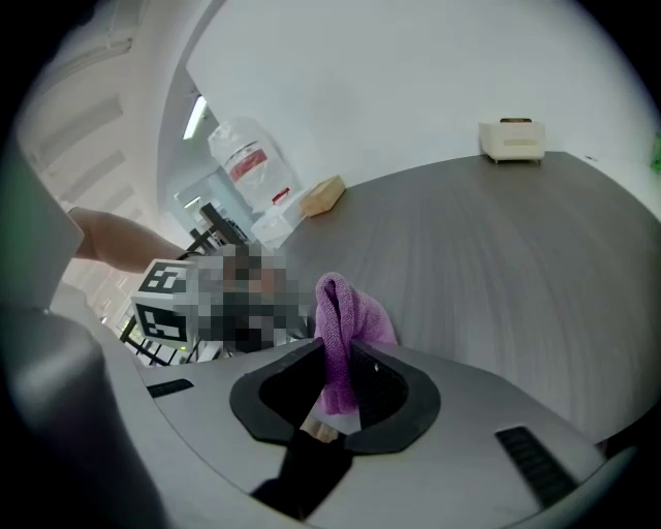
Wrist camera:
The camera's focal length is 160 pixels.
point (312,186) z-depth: 0.765 meters.
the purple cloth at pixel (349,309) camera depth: 0.107 meters.
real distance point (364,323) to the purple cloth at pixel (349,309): 0.019 meters.
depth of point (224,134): 0.453 meters.
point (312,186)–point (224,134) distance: 0.477 meters.
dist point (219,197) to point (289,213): 4.046 meters.
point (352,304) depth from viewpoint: 0.109 meters.
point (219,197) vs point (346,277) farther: Point (219,197).
